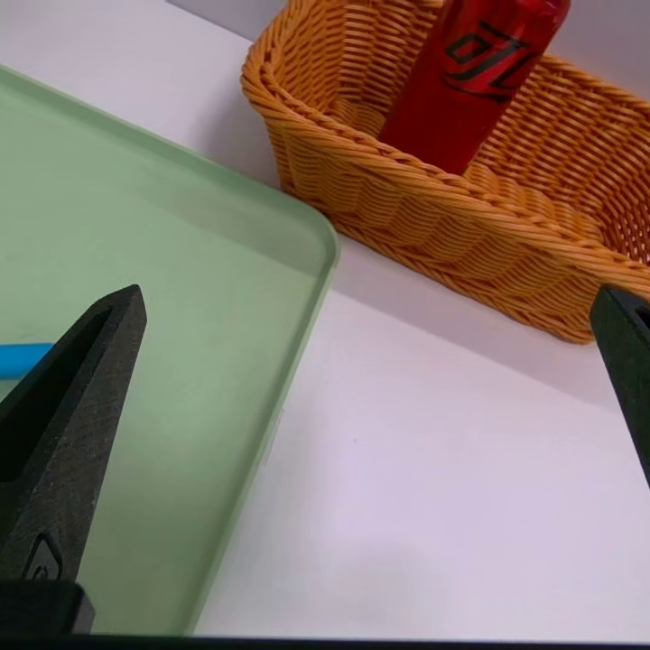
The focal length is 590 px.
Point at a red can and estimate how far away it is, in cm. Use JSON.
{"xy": [488, 37], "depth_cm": 27.5}
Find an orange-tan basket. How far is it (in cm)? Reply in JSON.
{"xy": [585, 206], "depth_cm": 43.7}
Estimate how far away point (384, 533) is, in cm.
26.5
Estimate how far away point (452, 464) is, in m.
0.296
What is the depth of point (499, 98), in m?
0.301
